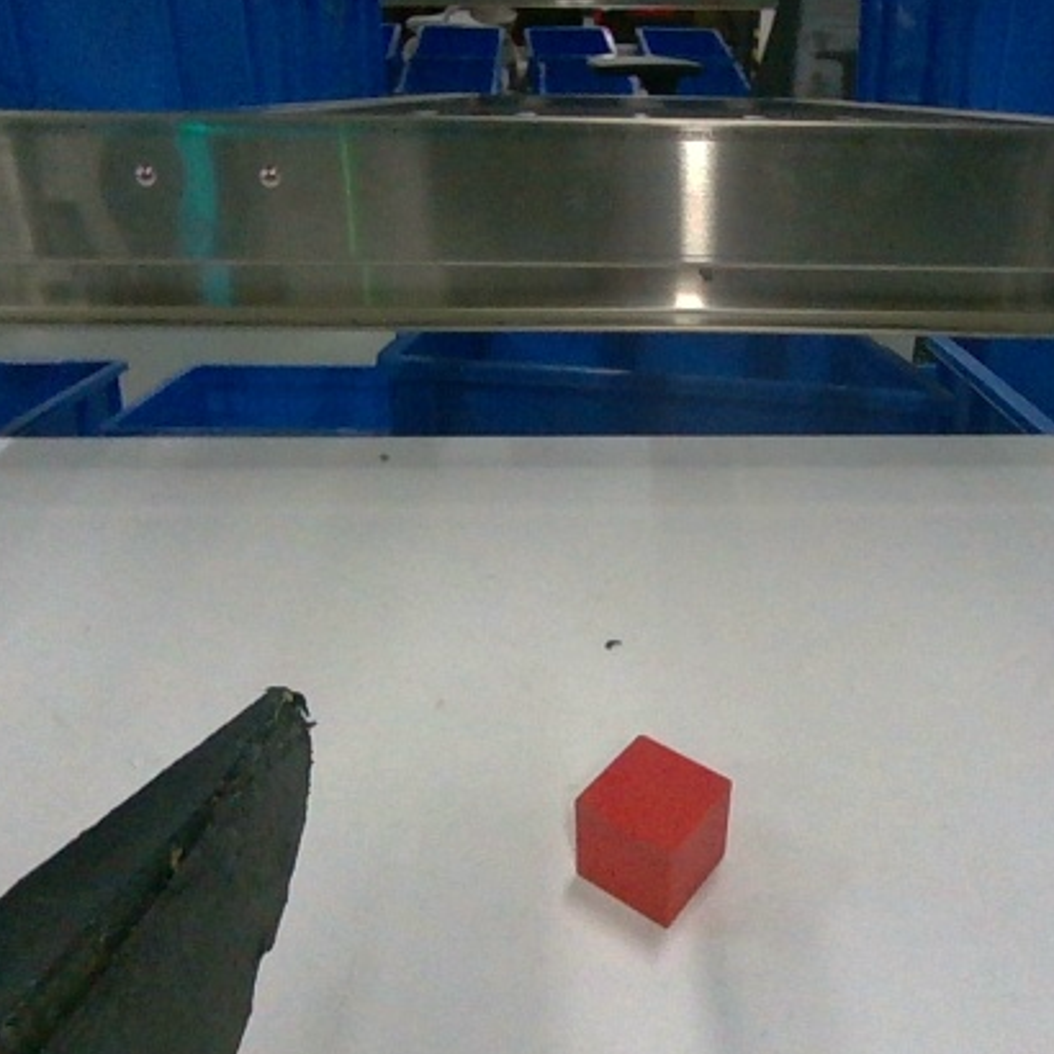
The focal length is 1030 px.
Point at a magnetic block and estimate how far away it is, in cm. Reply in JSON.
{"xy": [654, 826], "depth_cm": 30.1}
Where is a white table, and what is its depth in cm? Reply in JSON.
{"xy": [960, 607], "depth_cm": 45.2}
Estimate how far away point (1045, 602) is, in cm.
45.9
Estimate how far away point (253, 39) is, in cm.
90.2
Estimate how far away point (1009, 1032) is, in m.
0.284
